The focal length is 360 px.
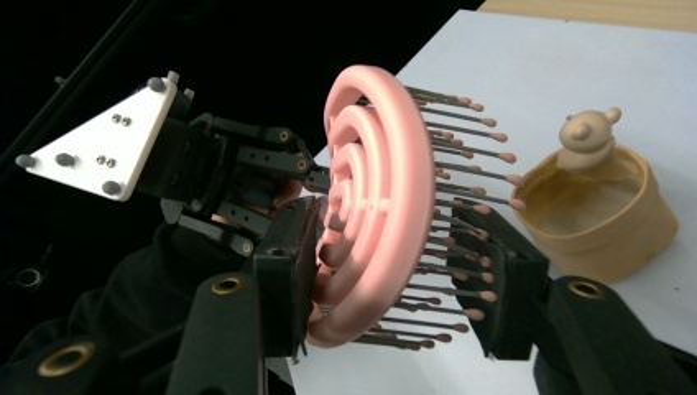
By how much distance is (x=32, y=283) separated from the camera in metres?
1.15

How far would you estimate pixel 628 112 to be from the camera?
1.003 ft

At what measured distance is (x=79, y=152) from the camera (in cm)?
17.3

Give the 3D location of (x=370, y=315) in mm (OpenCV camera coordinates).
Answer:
(6, 29, 89)

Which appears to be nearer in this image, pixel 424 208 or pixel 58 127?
pixel 424 208

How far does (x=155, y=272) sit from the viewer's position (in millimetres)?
339

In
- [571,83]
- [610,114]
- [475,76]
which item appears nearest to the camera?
[610,114]

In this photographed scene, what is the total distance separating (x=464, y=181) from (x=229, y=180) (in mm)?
253

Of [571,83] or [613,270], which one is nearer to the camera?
[613,270]

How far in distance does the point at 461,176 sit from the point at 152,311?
0.34 m

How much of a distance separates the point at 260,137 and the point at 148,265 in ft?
0.72

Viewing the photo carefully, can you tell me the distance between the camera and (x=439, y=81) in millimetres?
502

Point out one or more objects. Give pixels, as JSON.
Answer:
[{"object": "small tan cup", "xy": [595, 214]}]

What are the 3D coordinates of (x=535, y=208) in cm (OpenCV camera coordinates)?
(13.8, 0.8, 26.3)

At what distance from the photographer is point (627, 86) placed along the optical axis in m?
0.32

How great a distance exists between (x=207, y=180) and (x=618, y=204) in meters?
0.28

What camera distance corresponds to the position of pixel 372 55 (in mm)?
1194

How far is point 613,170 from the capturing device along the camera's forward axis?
23.5cm
